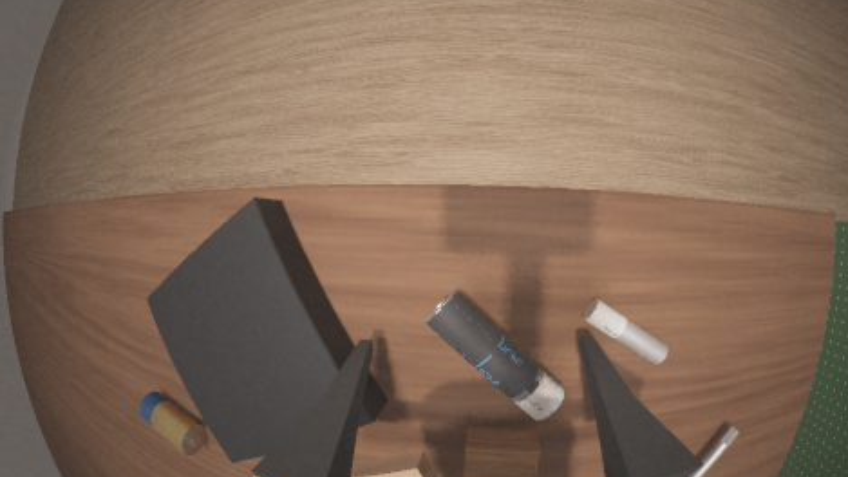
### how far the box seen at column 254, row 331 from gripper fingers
0.100m.

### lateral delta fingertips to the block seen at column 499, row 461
0.011m right.

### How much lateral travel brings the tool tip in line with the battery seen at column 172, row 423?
0.197m left.

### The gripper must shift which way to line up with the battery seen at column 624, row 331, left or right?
Right.

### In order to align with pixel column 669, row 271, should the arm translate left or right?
Right.

